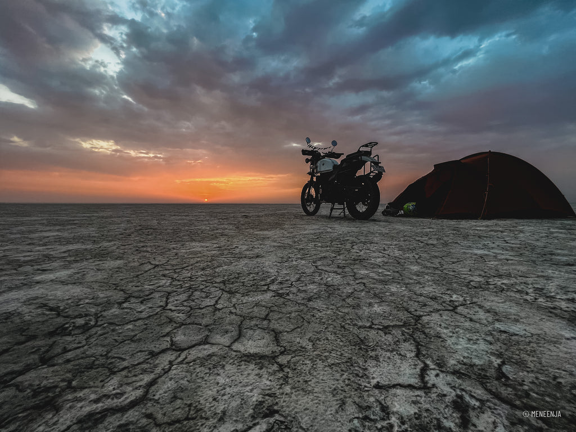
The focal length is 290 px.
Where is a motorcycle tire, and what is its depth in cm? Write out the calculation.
Location: (364, 200)
Endpoints: (356, 218), (373, 181)
Apparent size = √((373 − 356)² + (218 − 181)²) = 41 px
True size ≈ 66.9 cm
Depth = focal length × true size ÷ apparent size = 290 × 66.9 ÷ 41 = 473.2 cm
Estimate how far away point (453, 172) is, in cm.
499.1
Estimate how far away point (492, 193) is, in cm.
475.7
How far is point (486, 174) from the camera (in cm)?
477.6
